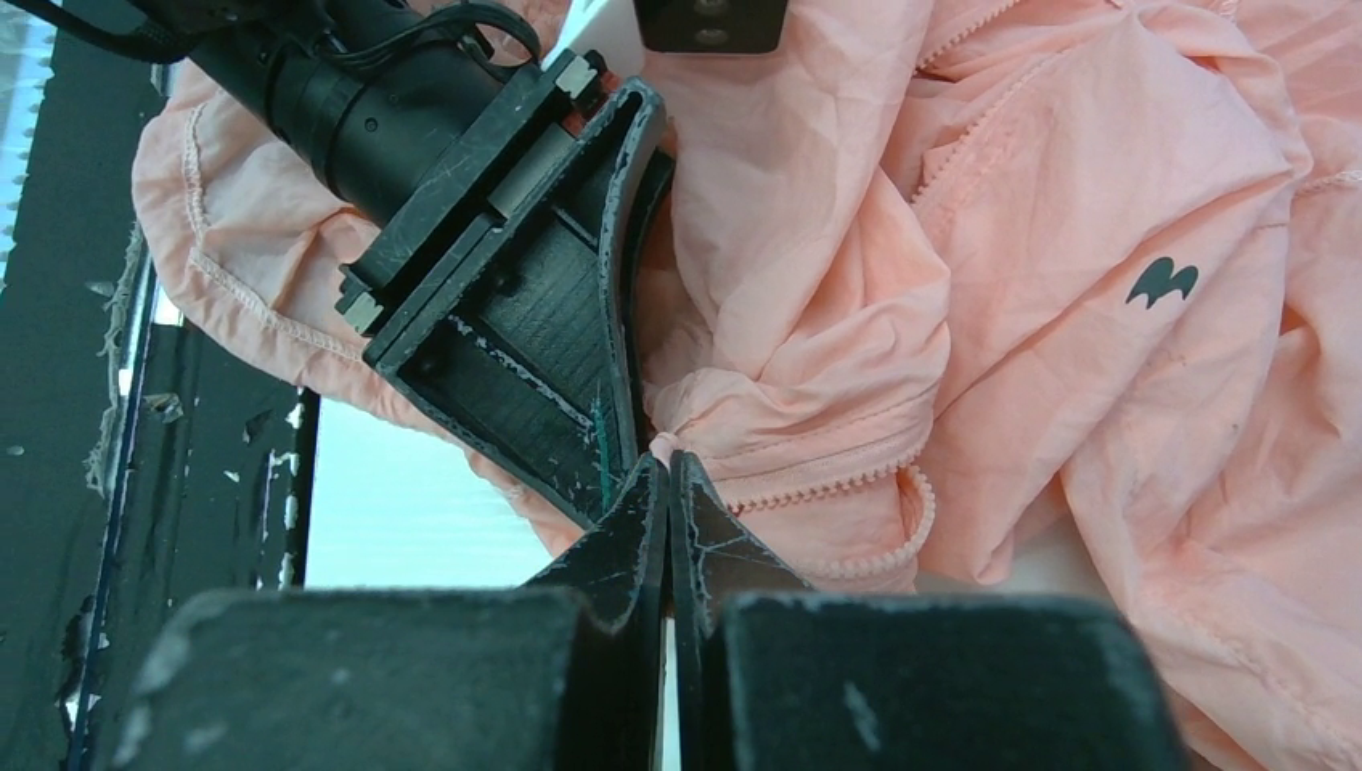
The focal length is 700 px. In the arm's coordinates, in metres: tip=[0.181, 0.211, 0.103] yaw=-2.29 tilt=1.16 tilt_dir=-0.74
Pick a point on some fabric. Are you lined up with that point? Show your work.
Fabric: pixel (999, 280)
Spot straight below the gripper: (665, 512)
Error right in the image ≈ 0.102 m
Error up in the image ≈ 0.064 m
Image right, in the arm's axes = (cos(yaw), sin(yaw)) = (cos(-2.29), sin(-2.29)) = (-0.659, -0.752)
Image up, in the arm's axes = (-sin(yaw), cos(yaw)) = (0.752, -0.659)
Move = error right × image right + error up × image up = 0.102 × (-0.659, -0.752) + 0.064 × (0.752, -0.659) = (-0.019, -0.119) m
Goal = tip + move = (0.181, 0.211) + (-0.019, -0.119) = (0.162, 0.092) m
Length of the move = √((-0.019)² + (-0.119)²) = 0.121 m
Lined up (within 0.02 m)? 0.121 ≥ 0.02, so no
